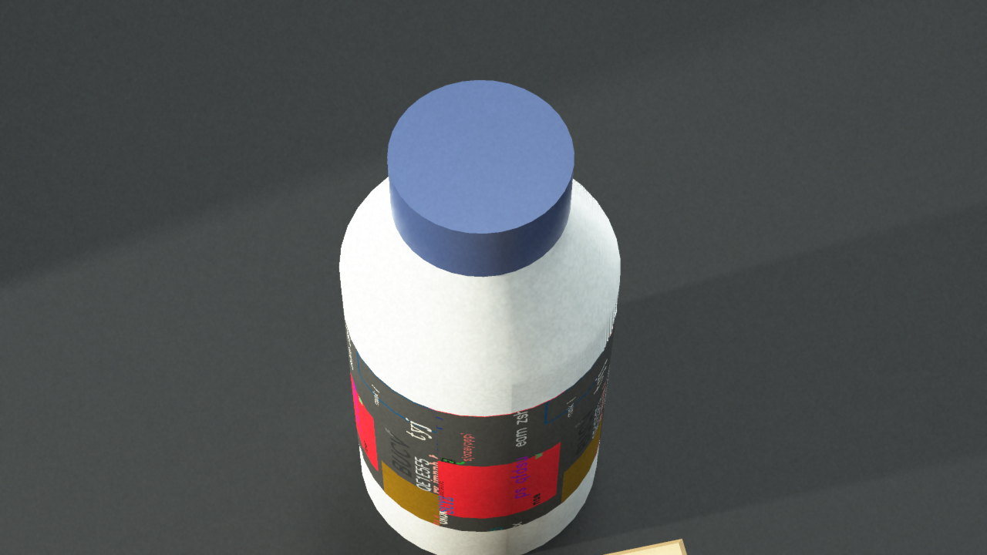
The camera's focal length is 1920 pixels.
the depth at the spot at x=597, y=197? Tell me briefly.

433 millimetres or so.

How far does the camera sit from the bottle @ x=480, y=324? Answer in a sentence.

It's 317 millimetres away.

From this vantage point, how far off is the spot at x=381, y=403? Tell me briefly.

344 millimetres from the camera.

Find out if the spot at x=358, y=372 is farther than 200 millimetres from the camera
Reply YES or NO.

YES.

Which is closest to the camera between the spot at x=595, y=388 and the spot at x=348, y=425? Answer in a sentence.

Pretty sure it's the spot at x=595, y=388.

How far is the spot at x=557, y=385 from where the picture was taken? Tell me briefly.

Maybe 331 millimetres.

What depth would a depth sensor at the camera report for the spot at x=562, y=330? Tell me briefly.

Roughly 322 millimetres.

